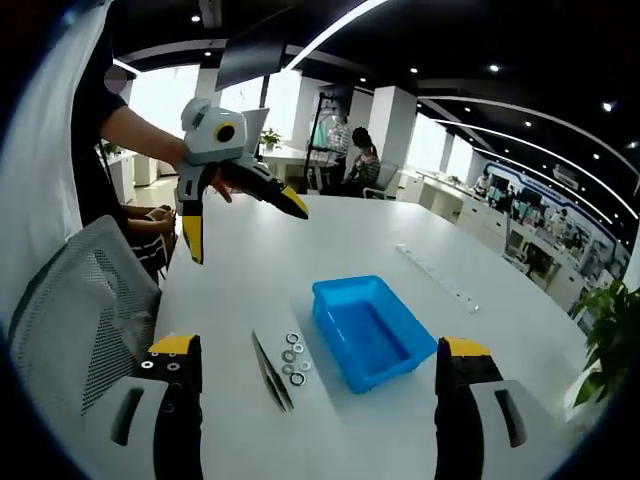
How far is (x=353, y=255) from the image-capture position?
0.446 meters

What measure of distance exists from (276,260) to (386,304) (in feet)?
0.695

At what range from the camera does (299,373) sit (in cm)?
21.1

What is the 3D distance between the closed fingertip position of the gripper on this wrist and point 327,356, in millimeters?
135

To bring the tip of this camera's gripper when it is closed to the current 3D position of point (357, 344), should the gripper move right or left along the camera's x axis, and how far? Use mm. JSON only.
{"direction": "right", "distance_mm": 44}

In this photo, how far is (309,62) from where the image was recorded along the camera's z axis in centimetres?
293.8

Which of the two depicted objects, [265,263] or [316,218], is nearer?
[265,263]

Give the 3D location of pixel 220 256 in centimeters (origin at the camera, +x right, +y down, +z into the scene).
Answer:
(-19.2, 2.3, 37.1)

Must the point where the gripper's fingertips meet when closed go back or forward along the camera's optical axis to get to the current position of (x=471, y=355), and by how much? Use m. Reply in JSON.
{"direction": "back", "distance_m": 0.068}

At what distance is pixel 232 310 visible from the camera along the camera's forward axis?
0.272 metres

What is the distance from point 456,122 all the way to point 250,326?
5552 millimetres

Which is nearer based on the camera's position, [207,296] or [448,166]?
[207,296]

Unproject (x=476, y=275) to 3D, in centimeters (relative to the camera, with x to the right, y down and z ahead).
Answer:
(41.4, 8.3, 44.9)

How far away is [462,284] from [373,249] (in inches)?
9.27

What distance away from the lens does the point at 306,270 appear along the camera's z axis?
37.9 cm

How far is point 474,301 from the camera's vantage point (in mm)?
357

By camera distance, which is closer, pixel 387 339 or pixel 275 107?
pixel 387 339

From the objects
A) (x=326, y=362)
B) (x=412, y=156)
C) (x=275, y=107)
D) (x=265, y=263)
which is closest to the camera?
(x=326, y=362)

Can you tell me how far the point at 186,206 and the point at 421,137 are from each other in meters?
5.047

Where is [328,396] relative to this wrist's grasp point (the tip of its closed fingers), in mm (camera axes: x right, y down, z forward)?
(4, 106, 64)

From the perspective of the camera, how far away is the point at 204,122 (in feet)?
0.594

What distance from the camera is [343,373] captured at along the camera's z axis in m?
0.217

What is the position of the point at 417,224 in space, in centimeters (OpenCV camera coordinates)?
(33.5, -7.0, 68.2)

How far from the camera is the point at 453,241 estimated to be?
2.004 ft

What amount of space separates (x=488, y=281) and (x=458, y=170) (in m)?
5.635

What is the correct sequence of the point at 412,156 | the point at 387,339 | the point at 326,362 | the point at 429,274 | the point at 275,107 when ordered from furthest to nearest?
1. the point at 412,156
2. the point at 275,107
3. the point at 429,274
4. the point at 387,339
5. the point at 326,362

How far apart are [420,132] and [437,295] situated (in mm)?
4807
